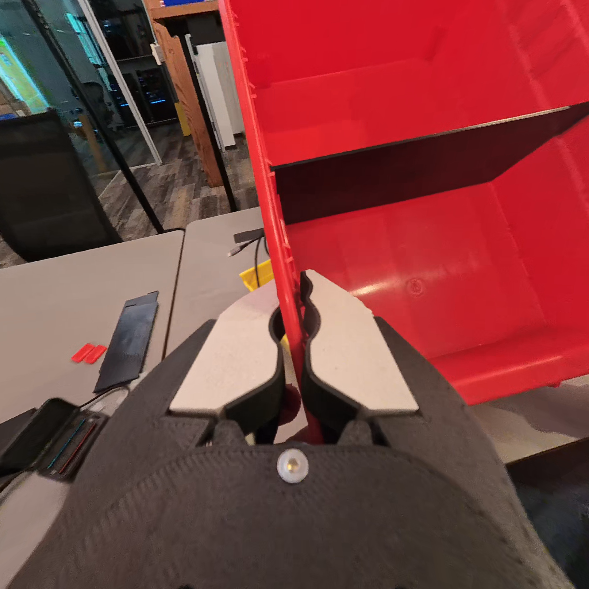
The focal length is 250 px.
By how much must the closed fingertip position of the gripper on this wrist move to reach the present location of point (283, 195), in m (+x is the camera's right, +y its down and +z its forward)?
(-0.007, -0.053, 0.015)

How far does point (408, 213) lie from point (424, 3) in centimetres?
15.7

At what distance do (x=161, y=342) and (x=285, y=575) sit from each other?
0.50m

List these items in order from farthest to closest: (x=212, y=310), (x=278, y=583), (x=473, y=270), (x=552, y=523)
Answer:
(x=212, y=310) > (x=552, y=523) > (x=473, y=270) > (x=278, y=583)

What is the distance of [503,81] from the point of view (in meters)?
0.19

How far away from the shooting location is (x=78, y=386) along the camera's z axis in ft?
1.39

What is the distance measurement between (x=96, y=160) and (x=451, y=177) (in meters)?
4.73

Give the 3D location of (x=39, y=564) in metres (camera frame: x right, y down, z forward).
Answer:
(-0.042, 0.045, 0.041)

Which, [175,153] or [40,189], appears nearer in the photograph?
[40,189]

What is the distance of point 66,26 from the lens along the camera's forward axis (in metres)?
3.34

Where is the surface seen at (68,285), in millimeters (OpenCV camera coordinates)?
(-576, -24, 631)

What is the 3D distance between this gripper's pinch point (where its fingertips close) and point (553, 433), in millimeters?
379

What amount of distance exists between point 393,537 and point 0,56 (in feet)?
17.77

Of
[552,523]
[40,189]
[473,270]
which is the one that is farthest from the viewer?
[40,189]

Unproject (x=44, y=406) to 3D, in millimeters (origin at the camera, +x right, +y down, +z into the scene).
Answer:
(-314, 141, 310)

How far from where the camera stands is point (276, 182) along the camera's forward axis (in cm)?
14.2

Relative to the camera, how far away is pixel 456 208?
0.20m

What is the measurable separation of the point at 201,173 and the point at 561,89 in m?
3.52

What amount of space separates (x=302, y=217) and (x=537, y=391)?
38.5 centimetres

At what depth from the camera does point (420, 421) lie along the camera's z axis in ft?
0.20

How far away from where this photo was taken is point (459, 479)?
50 mm

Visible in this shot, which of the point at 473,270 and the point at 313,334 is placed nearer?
the point at 313,334

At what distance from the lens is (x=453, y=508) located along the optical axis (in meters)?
0.04

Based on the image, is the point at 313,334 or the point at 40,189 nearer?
the point at 313,334

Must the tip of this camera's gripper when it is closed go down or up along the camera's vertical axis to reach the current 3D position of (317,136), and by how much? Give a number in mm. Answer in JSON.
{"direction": "up", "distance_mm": 126}

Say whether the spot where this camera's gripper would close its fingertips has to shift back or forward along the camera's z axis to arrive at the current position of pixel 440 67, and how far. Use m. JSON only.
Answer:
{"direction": "forward", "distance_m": 0.080}

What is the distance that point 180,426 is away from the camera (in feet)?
0.20
